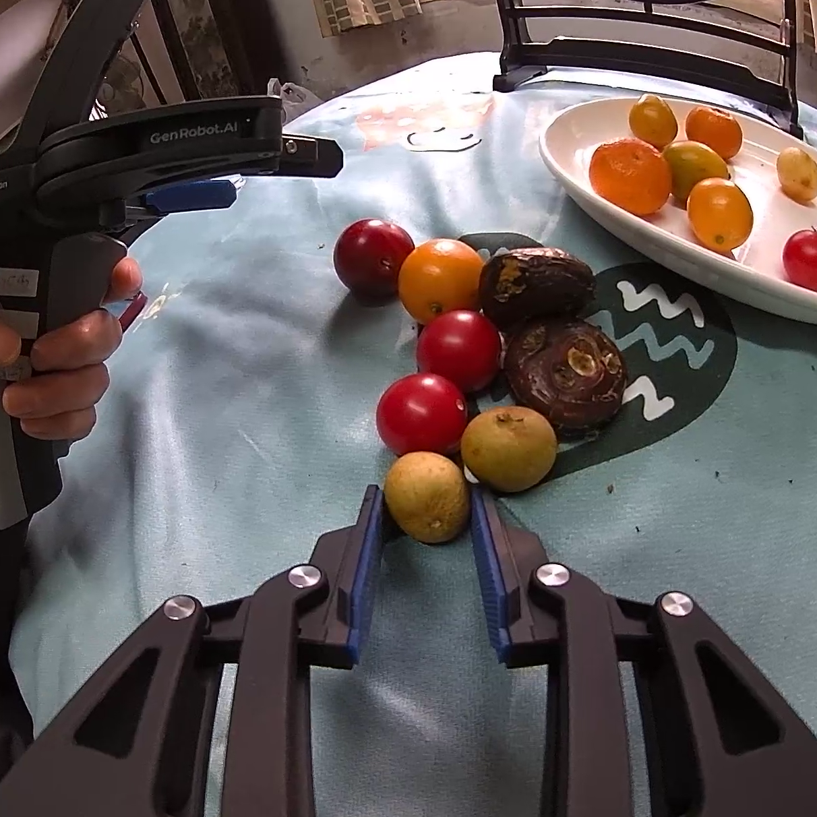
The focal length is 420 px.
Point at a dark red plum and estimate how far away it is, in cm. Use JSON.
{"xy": [373, 253], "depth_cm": 17.9}
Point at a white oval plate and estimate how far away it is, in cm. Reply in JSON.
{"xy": [764, 289], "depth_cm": 11.2}
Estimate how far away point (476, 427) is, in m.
0.12
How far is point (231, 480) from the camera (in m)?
0.15
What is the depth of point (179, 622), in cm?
5.6
